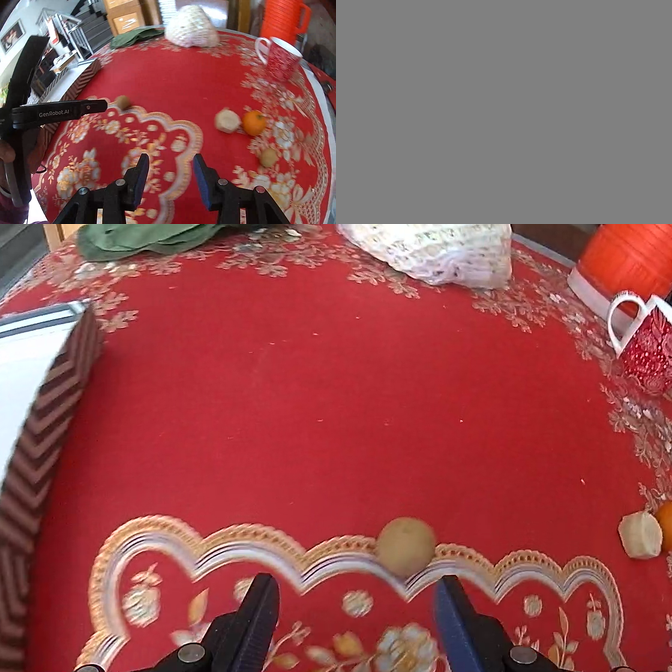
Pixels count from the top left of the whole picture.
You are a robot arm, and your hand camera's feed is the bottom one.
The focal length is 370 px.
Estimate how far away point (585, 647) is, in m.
0.158
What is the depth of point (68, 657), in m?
0.111
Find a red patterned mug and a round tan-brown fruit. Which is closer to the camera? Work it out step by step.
Red patterned mug: at (656, 347), depth ≈ 24.7 cm
Round tan-brown fruit: at (406, 548), depth ≈ 14.4 cm
Compare the depths: 14.4 < 24.7
Answer: round tan-brown fruit
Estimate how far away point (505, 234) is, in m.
0.246
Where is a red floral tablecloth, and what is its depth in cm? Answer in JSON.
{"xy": [346, 392], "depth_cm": 20.0}
